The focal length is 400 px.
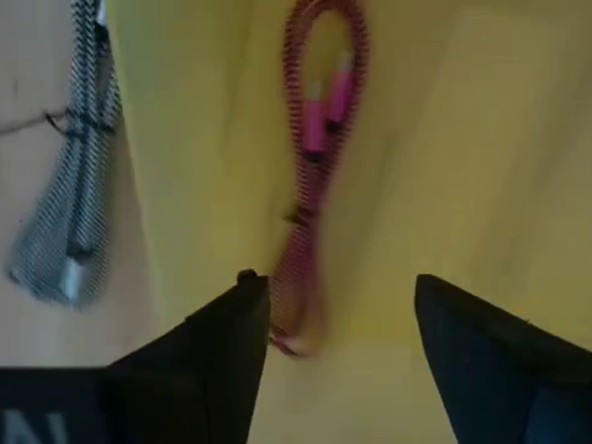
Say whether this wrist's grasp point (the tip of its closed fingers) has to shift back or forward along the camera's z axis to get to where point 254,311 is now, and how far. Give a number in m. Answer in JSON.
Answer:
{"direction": "back", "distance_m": 0.026}

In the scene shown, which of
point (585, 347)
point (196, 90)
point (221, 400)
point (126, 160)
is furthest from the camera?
point (585, 347)

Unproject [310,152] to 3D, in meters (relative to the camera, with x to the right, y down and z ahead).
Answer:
(0.006, -0.028, 0.159)

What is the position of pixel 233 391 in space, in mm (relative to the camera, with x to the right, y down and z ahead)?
(-11, 30, 71)

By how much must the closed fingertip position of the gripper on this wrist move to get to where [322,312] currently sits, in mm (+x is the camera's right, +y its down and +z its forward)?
(-2, 25, 88)

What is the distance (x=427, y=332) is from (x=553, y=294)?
0.128 m

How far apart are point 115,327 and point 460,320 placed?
0.598 ft

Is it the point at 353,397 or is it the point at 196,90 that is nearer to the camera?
the point at 196,90

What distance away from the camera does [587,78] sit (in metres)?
0.148

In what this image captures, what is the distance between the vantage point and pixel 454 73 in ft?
0.495

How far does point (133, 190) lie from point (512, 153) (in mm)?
162

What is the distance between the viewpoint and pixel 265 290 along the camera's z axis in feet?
0.314

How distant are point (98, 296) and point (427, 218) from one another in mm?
162

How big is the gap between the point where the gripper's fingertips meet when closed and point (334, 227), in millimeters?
72

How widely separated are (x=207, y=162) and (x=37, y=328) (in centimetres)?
13.4

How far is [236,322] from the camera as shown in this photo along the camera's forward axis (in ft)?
0.244

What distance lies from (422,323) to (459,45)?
0.107m

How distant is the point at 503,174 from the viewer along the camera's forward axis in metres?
0.165

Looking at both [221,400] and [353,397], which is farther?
[353,397]

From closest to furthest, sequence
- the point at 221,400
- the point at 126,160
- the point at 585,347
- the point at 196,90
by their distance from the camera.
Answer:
the point at 221,400 → the point at 196,90 → the point at 126,160 → the point at 585,347

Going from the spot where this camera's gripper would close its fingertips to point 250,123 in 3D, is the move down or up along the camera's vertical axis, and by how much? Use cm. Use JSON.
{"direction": "up", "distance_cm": 6.0}

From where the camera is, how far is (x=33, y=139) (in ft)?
0.560

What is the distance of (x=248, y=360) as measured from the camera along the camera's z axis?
81 millimetres

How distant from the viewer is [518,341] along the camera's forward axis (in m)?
0.066

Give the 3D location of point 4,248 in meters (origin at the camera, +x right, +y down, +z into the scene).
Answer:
(-0.136, 0.012, 0.192)

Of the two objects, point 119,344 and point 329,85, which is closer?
point 329,85

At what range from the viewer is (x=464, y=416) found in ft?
0.262
